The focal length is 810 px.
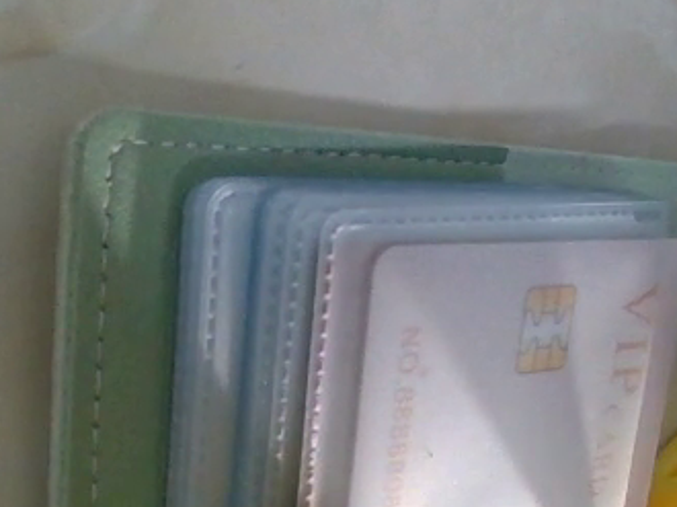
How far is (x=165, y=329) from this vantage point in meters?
0.08

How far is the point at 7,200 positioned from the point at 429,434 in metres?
0.05

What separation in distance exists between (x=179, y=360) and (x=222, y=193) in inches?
0.69

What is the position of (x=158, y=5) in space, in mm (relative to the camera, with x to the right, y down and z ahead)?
(-18, -25, 81)

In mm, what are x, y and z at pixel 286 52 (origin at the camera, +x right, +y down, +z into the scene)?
(-6, -22, 90)

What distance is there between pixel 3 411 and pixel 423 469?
0.152ft

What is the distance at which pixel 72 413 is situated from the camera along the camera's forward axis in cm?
8.1

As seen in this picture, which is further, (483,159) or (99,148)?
(483,159)

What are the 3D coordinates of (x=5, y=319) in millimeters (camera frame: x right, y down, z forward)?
(-32, 6, 77)

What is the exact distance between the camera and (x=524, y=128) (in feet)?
0.38

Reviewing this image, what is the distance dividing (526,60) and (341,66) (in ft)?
0.10

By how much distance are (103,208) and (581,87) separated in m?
0.07

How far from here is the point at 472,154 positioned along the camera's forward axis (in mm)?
107

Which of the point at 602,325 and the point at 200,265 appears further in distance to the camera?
the point at 602,325

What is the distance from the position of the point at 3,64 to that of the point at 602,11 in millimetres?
85

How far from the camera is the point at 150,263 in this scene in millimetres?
80

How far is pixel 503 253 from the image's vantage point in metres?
0.09

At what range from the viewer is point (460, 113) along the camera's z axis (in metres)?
0.11

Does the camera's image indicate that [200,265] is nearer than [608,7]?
Yes

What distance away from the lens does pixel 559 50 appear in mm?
116

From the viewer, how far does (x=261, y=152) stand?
0.09 m
